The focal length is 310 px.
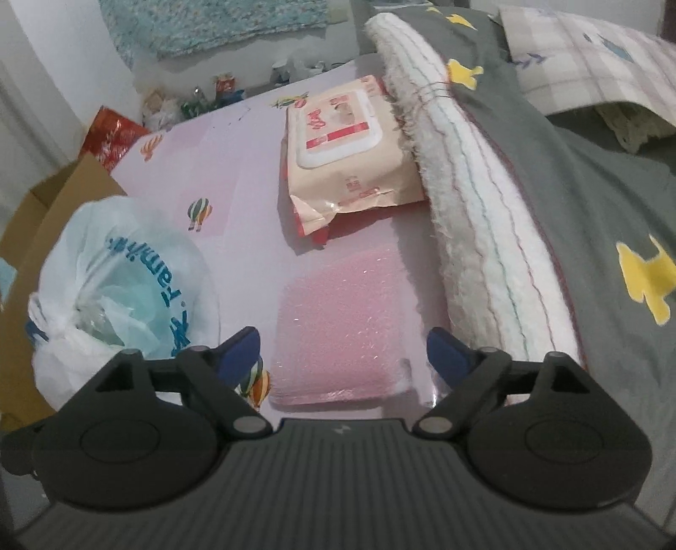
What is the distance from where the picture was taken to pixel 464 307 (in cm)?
16.1

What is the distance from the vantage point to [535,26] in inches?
11.22

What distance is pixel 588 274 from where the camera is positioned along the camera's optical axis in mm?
144

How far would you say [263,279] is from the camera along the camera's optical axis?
272mm

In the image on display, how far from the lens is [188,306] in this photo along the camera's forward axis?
0.233m

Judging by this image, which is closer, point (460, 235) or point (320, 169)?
point (460, 235)

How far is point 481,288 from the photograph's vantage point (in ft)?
0.505

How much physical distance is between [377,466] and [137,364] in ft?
0.217

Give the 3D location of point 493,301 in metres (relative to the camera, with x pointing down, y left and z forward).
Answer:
(0.021, -0.077, 0.147)

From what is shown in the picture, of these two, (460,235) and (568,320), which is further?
(460,235)

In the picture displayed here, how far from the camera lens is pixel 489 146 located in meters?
0.189

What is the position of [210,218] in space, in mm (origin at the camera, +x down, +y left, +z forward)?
(-48, 149, 341)

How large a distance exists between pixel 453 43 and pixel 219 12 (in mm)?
1636

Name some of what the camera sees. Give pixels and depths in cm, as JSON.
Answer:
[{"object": "pink sponge", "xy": [342, 326], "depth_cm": 22.7}, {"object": "counter", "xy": [236, 178], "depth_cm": 37.1}]

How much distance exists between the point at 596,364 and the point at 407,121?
0.717 ft

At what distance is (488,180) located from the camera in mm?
176

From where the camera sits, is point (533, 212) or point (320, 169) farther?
point (320, 169)

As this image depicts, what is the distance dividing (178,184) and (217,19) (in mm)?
1541
